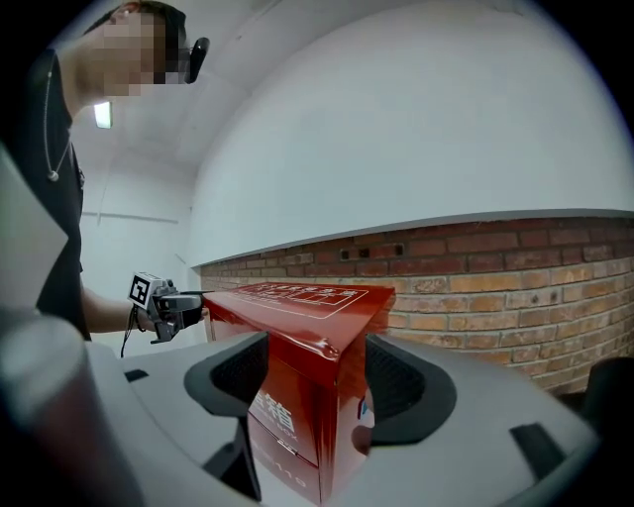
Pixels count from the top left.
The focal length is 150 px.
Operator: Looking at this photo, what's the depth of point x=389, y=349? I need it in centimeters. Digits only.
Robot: 7.6
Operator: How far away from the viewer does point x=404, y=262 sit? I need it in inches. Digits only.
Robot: 16.9
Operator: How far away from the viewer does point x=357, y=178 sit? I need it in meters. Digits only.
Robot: 0.403
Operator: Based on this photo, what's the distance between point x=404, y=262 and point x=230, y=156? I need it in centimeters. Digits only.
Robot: 144.4
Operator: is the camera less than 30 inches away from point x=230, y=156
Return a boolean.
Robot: false
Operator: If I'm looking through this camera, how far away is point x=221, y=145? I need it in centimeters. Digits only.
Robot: 125.9
